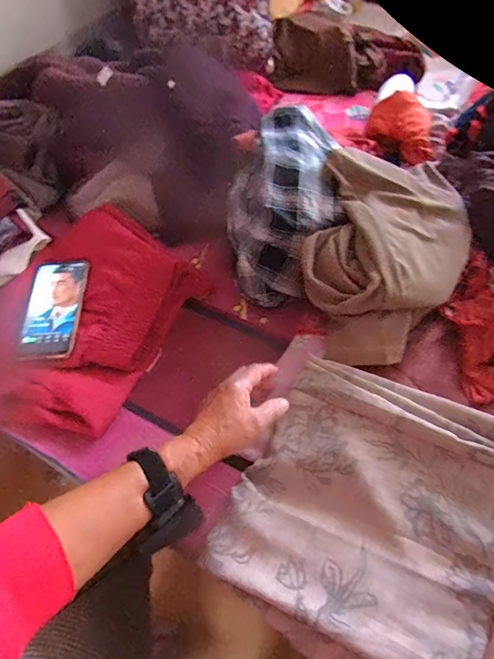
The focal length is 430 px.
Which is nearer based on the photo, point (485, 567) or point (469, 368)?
point (485, 567)

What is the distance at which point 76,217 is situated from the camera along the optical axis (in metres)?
0.69

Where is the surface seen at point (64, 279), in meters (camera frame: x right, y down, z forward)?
(-0.268, -0.074, 0.628)

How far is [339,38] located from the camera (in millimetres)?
1020

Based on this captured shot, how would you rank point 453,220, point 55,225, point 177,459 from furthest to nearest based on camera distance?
1. point 55,225
2. point 453,220
3. point 177,459

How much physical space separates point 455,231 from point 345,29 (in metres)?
0.72

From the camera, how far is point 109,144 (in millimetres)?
726

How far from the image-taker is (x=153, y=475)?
1.281ft

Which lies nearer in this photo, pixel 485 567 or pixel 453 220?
pixel 485 567

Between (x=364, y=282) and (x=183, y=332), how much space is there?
26.1 cm

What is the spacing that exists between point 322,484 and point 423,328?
0.25 metres

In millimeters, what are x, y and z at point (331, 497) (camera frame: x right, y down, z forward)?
(92, 182, 463)

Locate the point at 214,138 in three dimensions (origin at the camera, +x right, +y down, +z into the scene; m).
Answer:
(-0.055, -0.317, 0.707)

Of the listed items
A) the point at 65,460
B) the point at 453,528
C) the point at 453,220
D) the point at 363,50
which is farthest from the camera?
the point at 363,50

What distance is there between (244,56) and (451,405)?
867 millimetres

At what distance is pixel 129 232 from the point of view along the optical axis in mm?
695

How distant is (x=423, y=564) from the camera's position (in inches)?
17.12

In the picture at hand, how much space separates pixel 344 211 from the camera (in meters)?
0.61

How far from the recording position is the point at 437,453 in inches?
18.80

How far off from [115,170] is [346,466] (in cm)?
59.2

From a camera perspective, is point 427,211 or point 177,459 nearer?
point 177,459

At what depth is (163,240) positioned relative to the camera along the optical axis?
70.7 centimetres

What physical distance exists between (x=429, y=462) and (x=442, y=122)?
2.435 ft
